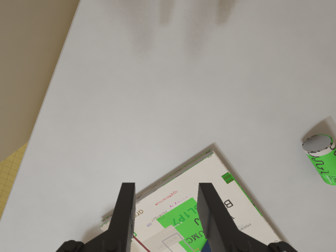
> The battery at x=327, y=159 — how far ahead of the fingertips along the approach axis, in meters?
Something like 0.085 m.
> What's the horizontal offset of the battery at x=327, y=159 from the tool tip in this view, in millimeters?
About 165 mm right.
